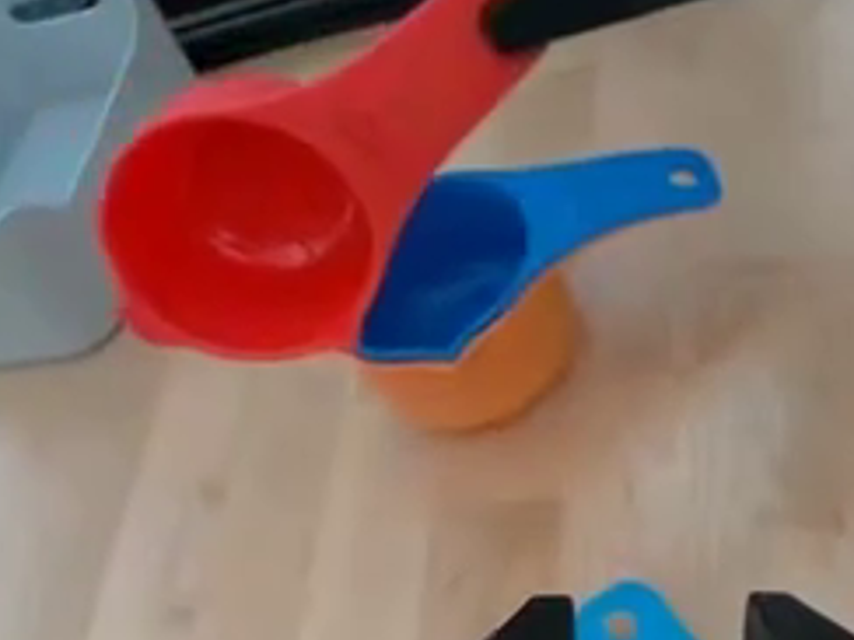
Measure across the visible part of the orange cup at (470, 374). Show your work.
True span ≈ 7.1 cm
Endpoints: (398, 410), (580, 321)
Apparent span = √((580 - 398)² + (410 - 321)²) = 203 px
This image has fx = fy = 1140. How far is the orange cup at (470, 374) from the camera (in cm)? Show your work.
Depth = focal length · true span / apparent span = 1140 · 7.1 / 203 = 39.9 cm
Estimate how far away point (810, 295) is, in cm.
39.2
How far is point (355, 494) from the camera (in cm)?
41.7
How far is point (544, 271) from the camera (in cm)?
36.5
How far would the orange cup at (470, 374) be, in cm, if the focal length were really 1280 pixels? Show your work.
Depth = focal length · true span / apparent span = 1280 · 7.1 / 203 = 44.8 cm
